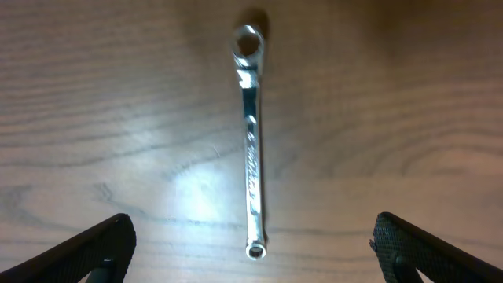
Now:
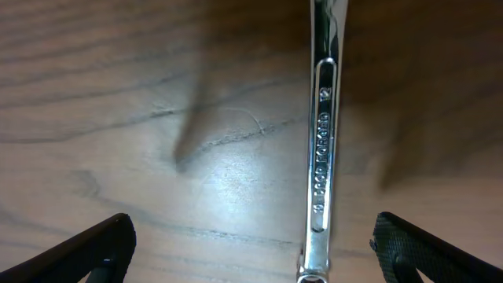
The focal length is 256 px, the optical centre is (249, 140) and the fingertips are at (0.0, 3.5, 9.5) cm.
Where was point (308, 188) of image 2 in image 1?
[246, 187]
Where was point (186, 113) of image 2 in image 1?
[172, 146]
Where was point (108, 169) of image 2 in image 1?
[118, 182]
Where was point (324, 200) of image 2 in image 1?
[255, 193]
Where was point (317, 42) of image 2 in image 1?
[246, 108]
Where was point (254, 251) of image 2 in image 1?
[218, 233]
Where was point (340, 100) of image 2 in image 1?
[261, 137]
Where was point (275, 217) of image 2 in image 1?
[230, 208]
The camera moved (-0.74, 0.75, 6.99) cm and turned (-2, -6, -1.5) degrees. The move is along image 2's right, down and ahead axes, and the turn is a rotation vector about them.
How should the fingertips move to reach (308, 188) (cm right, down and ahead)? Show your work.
Match in image 1: (246, 187)
Lens distortion: small
With the camera's turn undone = (246, 187) rotated by (2, 6, 1.5) degrees = (272, 178)
Parallax in x = 272 − 308 = -36 px
Pixels from centre = 272 − 249 = 23 px
Depth = (focal length × move right − pixels from centre × move ahead) / parallax = (256 × (-0.74) − 23 × 6.99) / (-36) = (-189.44 − 160.77) / (-36) = -350.21 / (-36) = 9.7 cm
Right of the camera = (x − centre x) × depth / focal length = (308 − 249) × 9.7 / 256 = 2.2 cm
Down from the camera = (y − centre y) × depth / focal length = (188 − 140) × 9.7 / 256 = 1.8 cm
From the fingertips = (right, down, depth) − fingertips = (2.2, 1.8, 9.7) − (0.0, 3.5, 9.5) = (2.2, -1.7, 0.2) cm
Between the fingers? maybe
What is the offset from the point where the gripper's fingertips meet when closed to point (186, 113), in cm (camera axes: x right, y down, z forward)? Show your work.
Match in image 1: (172, 146)
Lens distortion: small, but the shift is too small to rely on once the turn is undone
Depth by eye ≈ 10.2 cm
Right of the camera = (x − centre x) × depth / focal length = (186 − 249) × 10.2 / 256 = -2.5 cm
Down from the camera = (y − centre y) × depth / focal length = (113 − 140) × 10.2 / 256 = -1.1 cm
From the fingertips = (right, down, depth) − fingertips = (-2.5, -1.1, 10.2) − (0.0, 3.5, 9.5) = (-2.5, -4.6, 0.7) cm
Between the fingers? no
